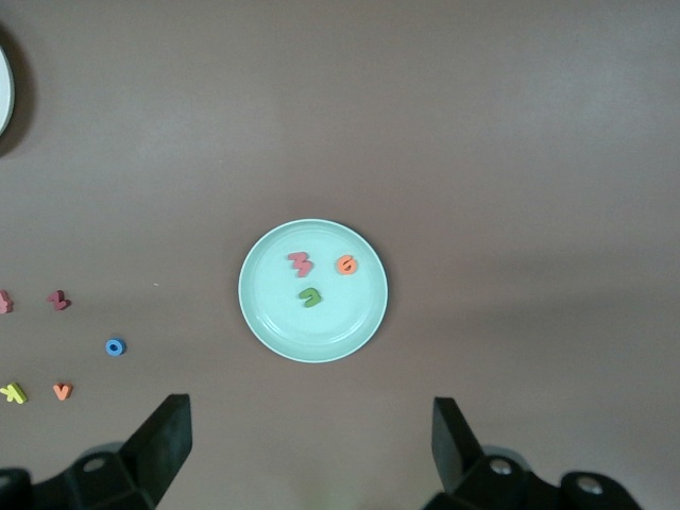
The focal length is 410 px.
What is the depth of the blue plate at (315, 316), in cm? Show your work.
True size ≈ 19.7 cm
Edges: (239, 290), (387, 290)
Size in the image = 387 − 239 = 148 px
Depth = focal length × true size / size in the image = 410 × 19.7 / 148 = 54.6 cm
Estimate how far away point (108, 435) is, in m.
0.630
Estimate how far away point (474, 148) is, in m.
0.527
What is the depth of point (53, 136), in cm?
54.5
